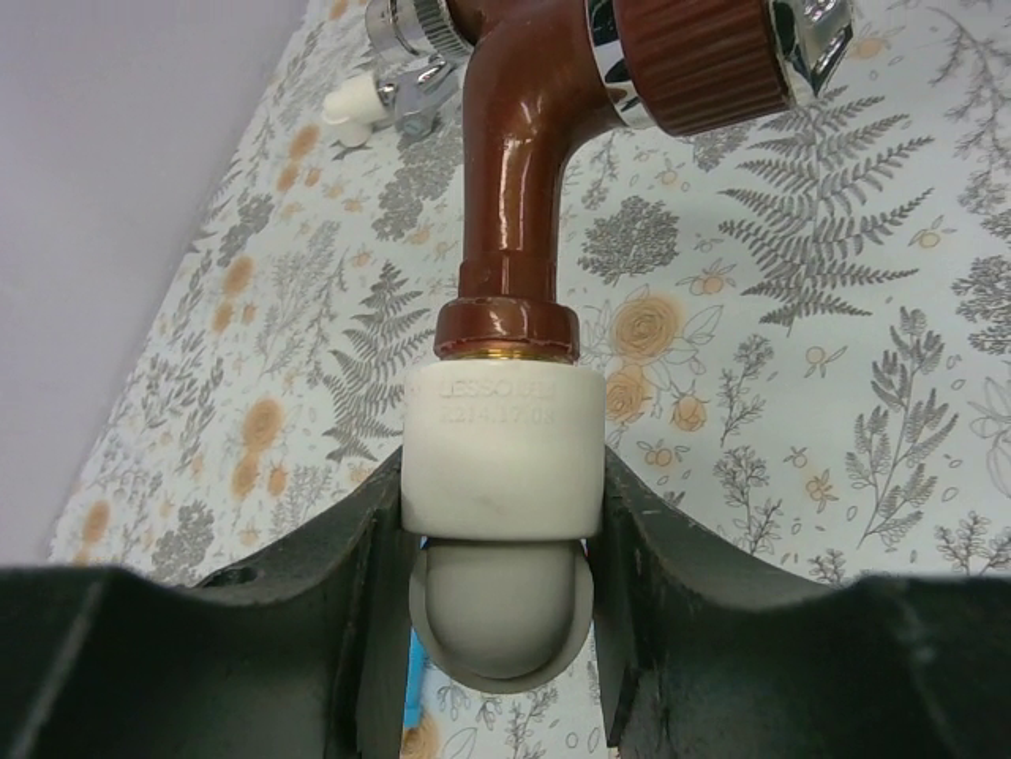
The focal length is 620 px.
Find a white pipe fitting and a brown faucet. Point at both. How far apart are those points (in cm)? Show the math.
White pipe fitting: at (503, 435), depth ≈ 9.8 cm
Brown faucet: at (563, 71), depth ≈ 10.9 cm
Gap across the image ≈ 6.4 cm
Depth gap = 10.9 - 9.8 = 1.1 cm
Total distance = sqrt(gap across the image^2 + depth gap^2) = sqrt(6.4^2 + 1.1^2) = 6.5 cm
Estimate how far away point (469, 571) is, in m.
0.100
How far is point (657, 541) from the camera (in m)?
0.089
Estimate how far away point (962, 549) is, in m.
0.242
